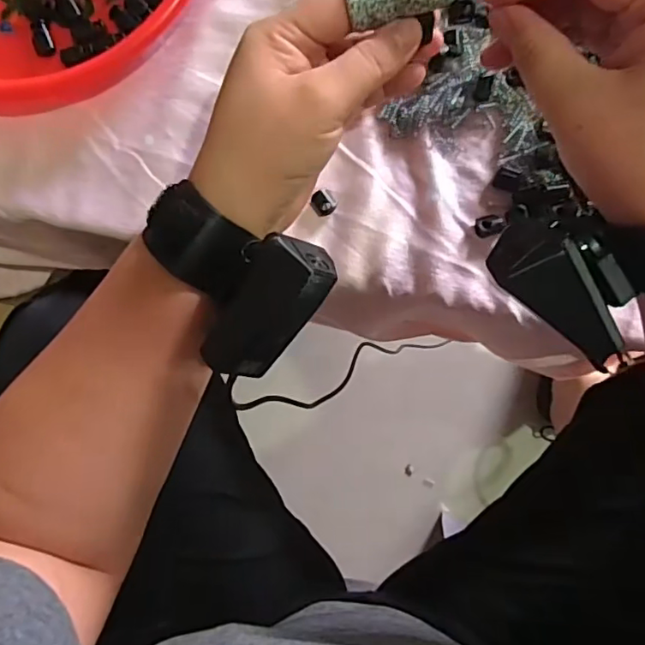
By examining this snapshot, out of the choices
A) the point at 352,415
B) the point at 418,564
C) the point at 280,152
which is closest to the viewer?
the point at 280,152

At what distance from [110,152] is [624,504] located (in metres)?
0.405

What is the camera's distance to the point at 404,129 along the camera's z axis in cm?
32.9

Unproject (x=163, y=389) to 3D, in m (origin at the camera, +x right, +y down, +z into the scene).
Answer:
(-0.077, 0.032, 0.269)

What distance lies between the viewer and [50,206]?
1.120 feet

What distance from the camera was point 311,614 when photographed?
1.230 ft

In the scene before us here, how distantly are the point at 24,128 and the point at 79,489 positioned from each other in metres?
0.230

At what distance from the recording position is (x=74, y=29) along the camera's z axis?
0.332 metres

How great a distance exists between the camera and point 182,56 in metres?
0.335

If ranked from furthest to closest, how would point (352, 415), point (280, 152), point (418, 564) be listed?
point (352, 415) > point (418, 564) > point (280, 152)

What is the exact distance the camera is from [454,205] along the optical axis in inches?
12.94

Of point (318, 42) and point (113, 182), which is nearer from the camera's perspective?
point (318, 42)

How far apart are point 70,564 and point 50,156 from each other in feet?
0.783

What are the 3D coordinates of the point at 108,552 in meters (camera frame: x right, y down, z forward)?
(-0.110, 0.117, 0.288)

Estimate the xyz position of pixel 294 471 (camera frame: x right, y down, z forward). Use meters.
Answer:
(-0.041, 0.215, 0.816)

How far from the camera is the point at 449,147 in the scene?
32.9 centimetres

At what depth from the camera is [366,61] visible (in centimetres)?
23.0

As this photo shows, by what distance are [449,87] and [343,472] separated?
611 mm

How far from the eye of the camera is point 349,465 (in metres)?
0.819

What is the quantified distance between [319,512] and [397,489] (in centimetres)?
11.9

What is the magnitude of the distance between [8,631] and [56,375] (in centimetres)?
10.3

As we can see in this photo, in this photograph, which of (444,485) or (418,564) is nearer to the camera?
(418,564)

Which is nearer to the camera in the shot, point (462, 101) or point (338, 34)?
point (338, 34)
